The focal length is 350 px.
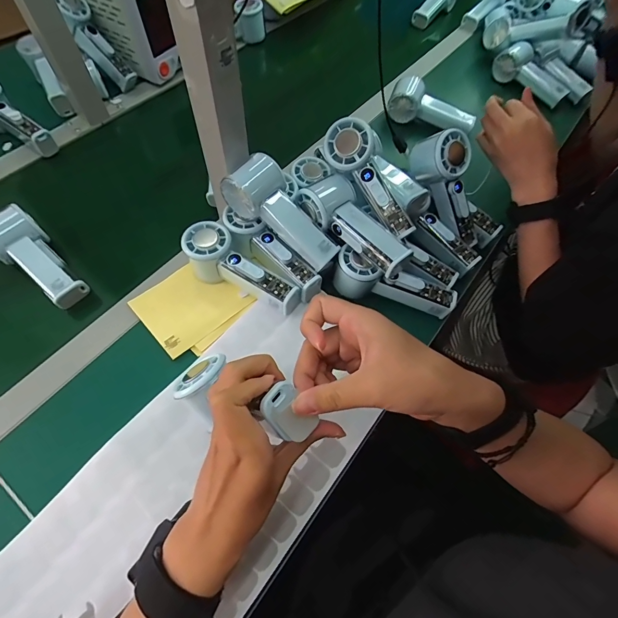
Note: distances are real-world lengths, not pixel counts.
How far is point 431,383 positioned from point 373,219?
9.90 inches

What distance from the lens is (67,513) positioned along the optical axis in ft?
1.05

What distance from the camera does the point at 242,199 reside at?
40.1 centimetres

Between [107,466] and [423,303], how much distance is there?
38.5 cm

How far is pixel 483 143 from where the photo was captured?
1.556ft

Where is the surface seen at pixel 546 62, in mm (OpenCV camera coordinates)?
(468, -485, 687)

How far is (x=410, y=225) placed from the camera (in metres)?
0.41

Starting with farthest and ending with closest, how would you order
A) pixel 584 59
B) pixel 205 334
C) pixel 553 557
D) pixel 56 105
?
pixel 584 59
pixel 56 105
pixel 205 334
pixel 553 557

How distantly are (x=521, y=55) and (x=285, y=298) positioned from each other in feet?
2.21

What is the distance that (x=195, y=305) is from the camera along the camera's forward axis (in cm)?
44.2

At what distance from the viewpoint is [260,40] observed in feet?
2.39

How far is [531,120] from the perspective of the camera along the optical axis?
419 mm

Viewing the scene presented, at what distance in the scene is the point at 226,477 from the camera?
0.23 metres

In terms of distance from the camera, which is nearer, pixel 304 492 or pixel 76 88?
pixel 304 492

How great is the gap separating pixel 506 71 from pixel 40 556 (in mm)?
1001

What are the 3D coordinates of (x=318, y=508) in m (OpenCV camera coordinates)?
(0.009, 0.195, 0.341)

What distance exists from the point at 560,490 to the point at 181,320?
419 millimetres

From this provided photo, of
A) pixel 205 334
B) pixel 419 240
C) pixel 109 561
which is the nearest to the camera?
pixel 109 561

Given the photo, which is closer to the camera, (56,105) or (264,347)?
(264,347)

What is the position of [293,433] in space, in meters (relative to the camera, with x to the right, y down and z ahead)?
(-0.010, 0.085, 0.239)

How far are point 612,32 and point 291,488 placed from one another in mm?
766

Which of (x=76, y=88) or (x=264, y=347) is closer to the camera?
(x=264, y=347)

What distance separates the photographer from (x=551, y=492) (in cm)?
30.5
